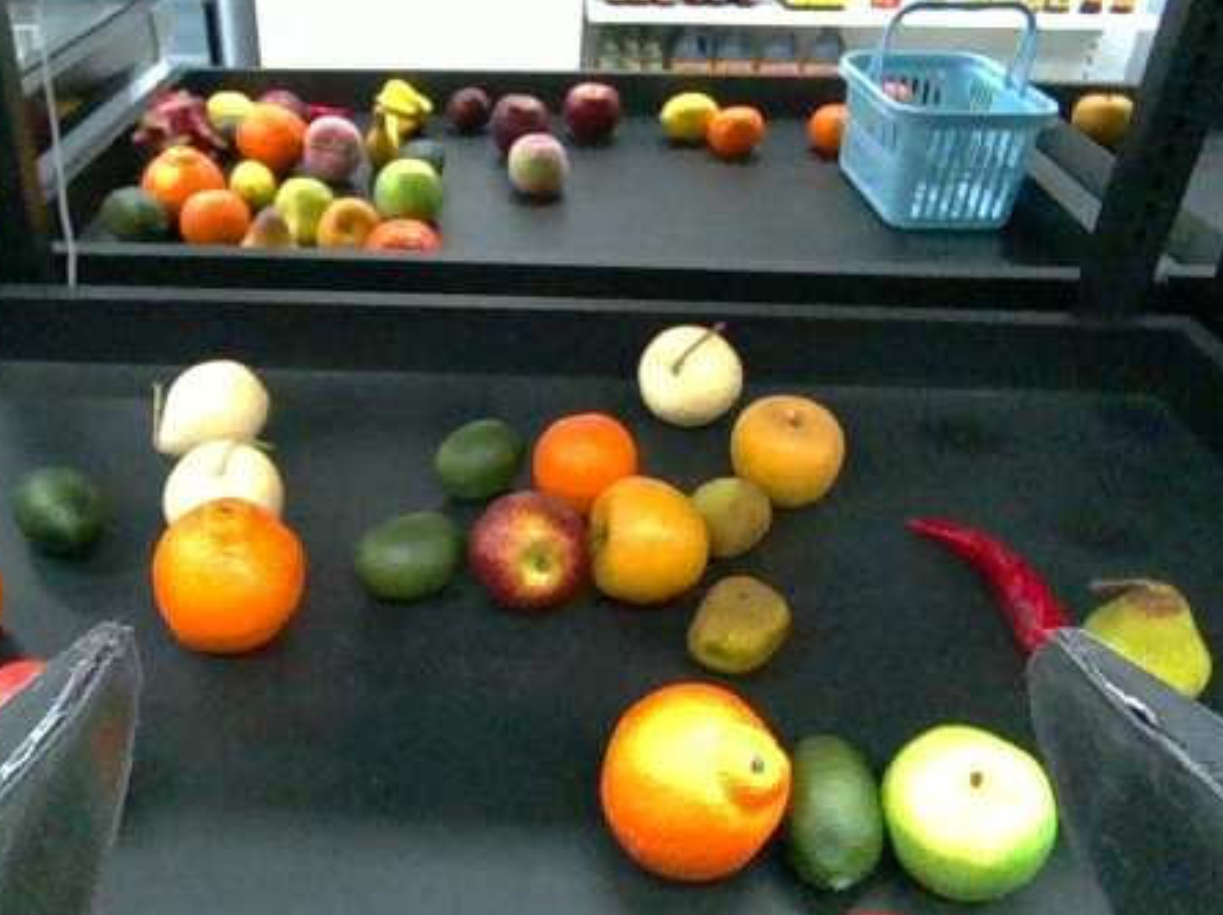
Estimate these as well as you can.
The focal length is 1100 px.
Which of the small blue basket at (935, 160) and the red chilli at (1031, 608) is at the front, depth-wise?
The red chilli

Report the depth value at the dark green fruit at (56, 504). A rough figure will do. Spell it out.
Seventy-seven centimetres

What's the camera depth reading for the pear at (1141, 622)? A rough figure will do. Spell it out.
Sixty-three centimetres

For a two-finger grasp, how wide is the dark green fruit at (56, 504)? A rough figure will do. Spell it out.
Seven centimetres

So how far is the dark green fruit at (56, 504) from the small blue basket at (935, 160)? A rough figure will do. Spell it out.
One hundred ten centimetres

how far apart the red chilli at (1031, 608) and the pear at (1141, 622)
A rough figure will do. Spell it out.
Eight centimetres

